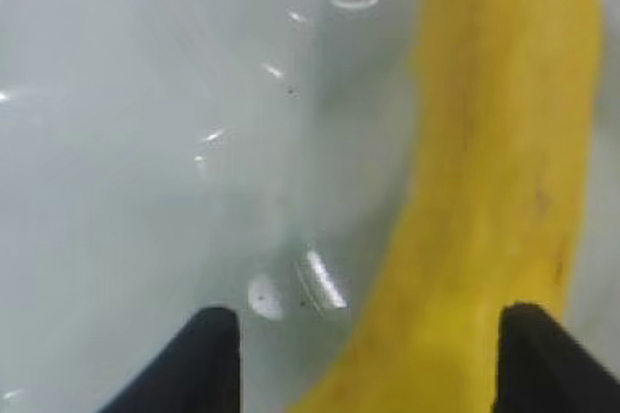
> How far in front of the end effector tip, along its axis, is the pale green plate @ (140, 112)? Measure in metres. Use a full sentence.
Counting only the direction the gripper points, the pale green plate @ (140, 112) is ahead of the jaw tips by 0.084 metres.
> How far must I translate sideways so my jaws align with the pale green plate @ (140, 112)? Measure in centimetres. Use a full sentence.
The side offset from the fingertips to the pale green plate @ (140, 112) works out to 5.4 centimetres to the left.
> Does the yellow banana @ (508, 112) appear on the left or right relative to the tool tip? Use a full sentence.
To grasp the yellow banana @ (508, 112), the jaws have to slide right.
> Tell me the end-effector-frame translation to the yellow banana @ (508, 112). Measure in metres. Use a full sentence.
In the end effector's own frame, reaching the yellow banana @ (508, 112) takes a move of 0.028 metres to the right, 0.023 metres up and 0.048 metres forward.
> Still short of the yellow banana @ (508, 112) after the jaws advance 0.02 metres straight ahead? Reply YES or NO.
YES
